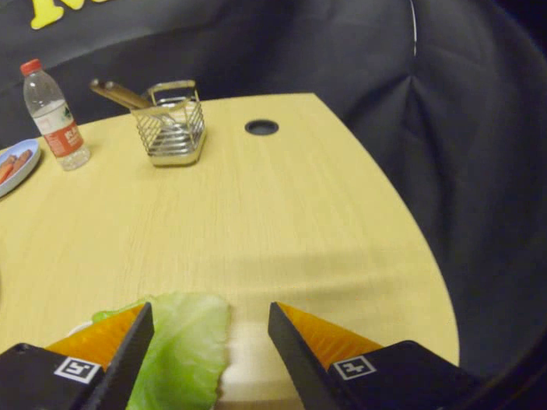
the surface at <334, 33> z-depth	50cm
the surface at <315, 243> z-depth	24cm
the green lettuce leaf near <179, 358> z-depth	14cm
